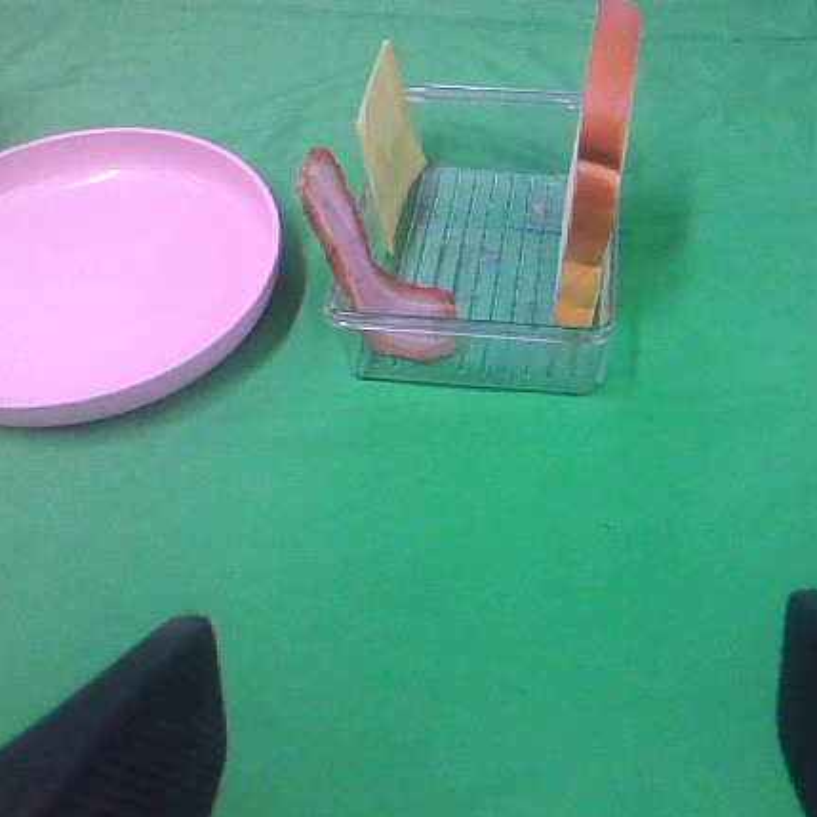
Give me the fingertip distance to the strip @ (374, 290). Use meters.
0.351 m
